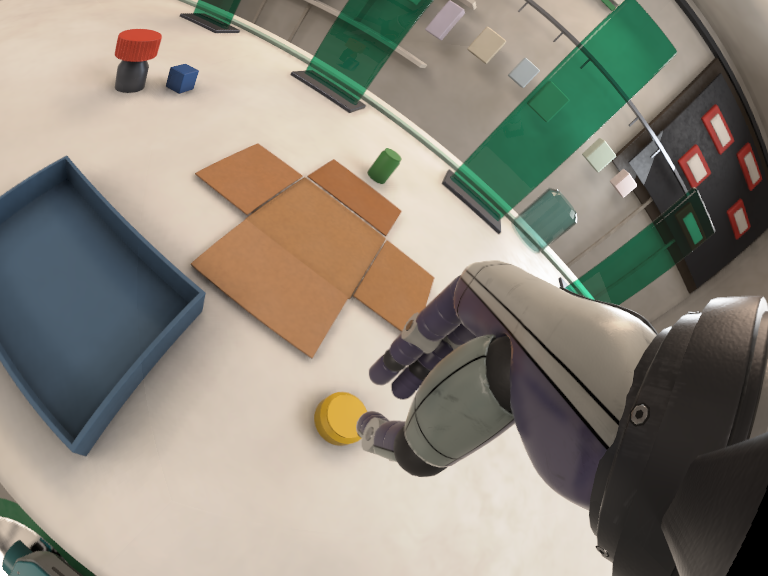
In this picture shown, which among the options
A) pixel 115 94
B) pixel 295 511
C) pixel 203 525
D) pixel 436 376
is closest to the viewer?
pixel 436 376

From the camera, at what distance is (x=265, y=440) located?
0.661 ft

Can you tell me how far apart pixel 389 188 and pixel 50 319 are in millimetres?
493

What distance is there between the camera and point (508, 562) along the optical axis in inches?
9.20

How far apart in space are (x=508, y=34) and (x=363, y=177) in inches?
85.76

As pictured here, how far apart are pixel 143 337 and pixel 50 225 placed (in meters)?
0.150

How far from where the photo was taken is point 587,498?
1.70 inches

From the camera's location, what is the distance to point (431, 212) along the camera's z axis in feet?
1.803

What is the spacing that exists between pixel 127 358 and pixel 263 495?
0.137 meters

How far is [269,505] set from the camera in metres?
0.174

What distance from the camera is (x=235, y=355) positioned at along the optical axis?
0.738 ft

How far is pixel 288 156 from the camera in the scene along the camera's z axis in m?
0.406

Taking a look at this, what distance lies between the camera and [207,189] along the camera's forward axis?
0.294 meters

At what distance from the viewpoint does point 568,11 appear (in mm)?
1320

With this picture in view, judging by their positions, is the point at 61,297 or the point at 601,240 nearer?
the point at 61,297

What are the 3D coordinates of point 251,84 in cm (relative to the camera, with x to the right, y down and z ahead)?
(-25.1, -38.6, 47.2)

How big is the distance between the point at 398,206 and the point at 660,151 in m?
2.402

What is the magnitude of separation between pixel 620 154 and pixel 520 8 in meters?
1.292

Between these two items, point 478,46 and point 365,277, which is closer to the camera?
point 365,277

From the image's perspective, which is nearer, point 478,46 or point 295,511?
point 295,511

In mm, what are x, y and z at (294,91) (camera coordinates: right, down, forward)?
(-185, -407, 545)

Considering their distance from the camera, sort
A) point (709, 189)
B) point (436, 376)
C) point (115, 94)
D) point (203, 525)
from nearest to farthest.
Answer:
1. point (436, 376)
2. point (203, 525)
3. point (115, 94)
4. point (709, 189)

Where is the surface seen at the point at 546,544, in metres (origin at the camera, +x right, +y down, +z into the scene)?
(0.210, 0.332, 0.271)
